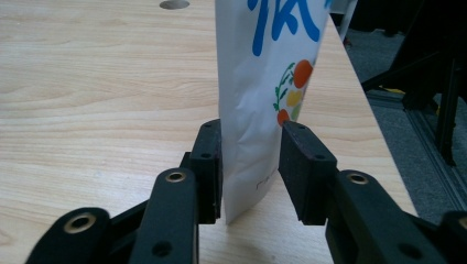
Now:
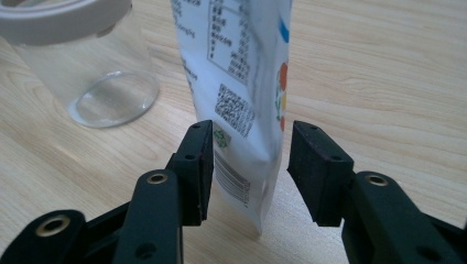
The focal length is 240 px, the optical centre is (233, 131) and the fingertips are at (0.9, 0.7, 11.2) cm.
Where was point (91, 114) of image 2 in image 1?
out of view
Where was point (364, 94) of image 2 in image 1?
[194, 94]
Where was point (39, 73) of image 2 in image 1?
out of view
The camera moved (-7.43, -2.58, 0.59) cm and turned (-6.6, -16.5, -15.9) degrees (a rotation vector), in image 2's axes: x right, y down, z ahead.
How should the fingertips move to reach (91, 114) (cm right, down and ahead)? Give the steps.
Match in image 1: out of view, so can't triangulate
Depth by eye ≈ 17.7 cm
Right of the camera = (x - centre x) * depth / focal length = (91 - 233) * 17.7 / 240 = -10.5 cm
Down from the camera = (y - centre y) * depth / focal length = (114 - 131) * 17.7 / 240 = -1.3 cm
From the fingertips = (right, down, depth) - fingertips = (-10.5, -1.3, 17.7) - (0.9, 0.7, 11.2) = (-11.4, -2.0, 6.5) cm
Between the fingers? no
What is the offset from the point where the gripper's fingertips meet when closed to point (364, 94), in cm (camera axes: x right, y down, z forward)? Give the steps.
Match in image 1: (194, 94)
Lens distortion: small
With the camera's turn undone = (194, 94) rotated by (6.6, 16.5, 15.9) degrees = (279, 65)
Disparity in x = 279 - 364 = -85 px
Pixels from centre = 279 - 233 = 46 px
Depth = (focal length * move right - pixels from centre * move ahead) / disparity = (240 * (-7.43) - 46 * 0.59) / (-85) = (-1783.2 - 27.14) / (-85) = -1810.34 / (-85) = 21.3 cm
Right of the camera = (x - centre x) * depth / focal length = (364 - 233) * 21.3 / 240 = 11.6 cm
Down from the camera = (y - centre y) * depth / focal length = (94 - 131) * 21.3 / 240 = -3.3 cm
From the fingertips = (right, down, depth) - fingertips = (11.6, -3.3, 21.3) - (0.9, 0.7, 11.2) = (10.7, -4.0, 10.1) cm
Between the fingers? no
